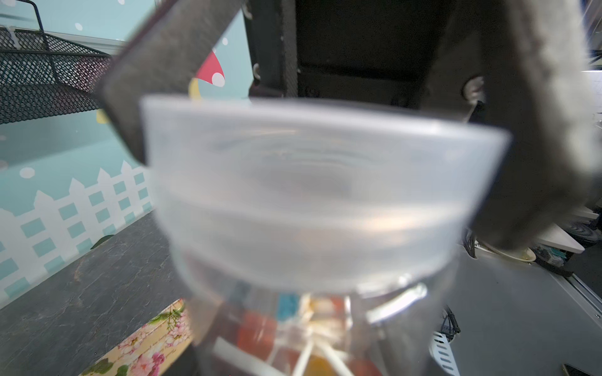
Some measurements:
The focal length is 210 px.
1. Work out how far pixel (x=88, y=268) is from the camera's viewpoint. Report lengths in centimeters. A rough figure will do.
~48 cm
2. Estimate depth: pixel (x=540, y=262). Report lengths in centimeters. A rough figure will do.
~64 cm
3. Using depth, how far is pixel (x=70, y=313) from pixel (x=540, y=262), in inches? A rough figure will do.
~47 in
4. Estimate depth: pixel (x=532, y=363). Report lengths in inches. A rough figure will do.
~16 in
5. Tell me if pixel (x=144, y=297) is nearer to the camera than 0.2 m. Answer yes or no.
No
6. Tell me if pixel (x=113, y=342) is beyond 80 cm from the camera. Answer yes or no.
No
